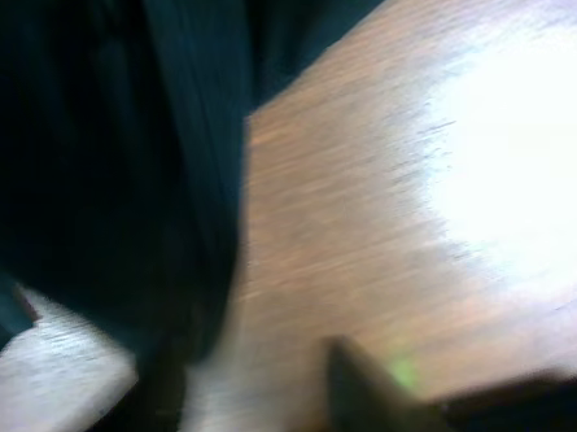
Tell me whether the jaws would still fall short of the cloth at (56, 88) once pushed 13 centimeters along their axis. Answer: No.
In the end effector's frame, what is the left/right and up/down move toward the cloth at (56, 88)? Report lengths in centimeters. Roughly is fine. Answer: 7 left and 5 up
